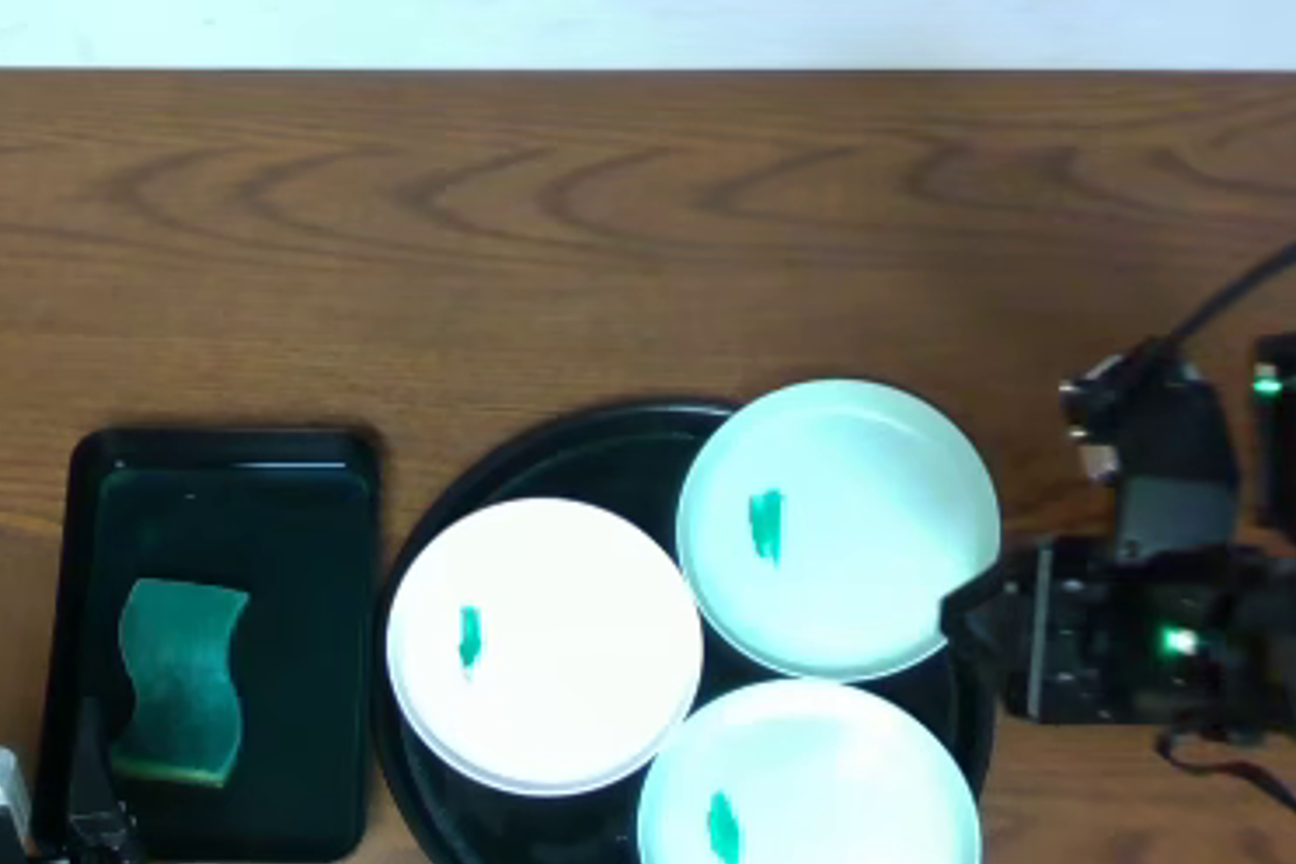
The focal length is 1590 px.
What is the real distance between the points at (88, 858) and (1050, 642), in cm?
40.4
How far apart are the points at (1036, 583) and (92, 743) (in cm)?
41.7
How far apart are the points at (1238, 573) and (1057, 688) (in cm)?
7.0
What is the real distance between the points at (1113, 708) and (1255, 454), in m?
0.111
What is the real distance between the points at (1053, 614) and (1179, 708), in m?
0.050
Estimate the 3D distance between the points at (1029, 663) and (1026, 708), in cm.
1.6
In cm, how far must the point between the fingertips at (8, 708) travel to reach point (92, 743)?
5.6
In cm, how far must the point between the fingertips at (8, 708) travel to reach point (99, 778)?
7.5
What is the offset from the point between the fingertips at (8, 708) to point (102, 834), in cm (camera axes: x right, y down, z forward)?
5.5, 5.4, -4.5
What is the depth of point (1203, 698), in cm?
51.6
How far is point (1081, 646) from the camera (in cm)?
55.3
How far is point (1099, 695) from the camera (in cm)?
55.7
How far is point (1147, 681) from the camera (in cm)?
53.5
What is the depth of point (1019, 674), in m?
0.554
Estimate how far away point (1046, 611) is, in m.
0.546
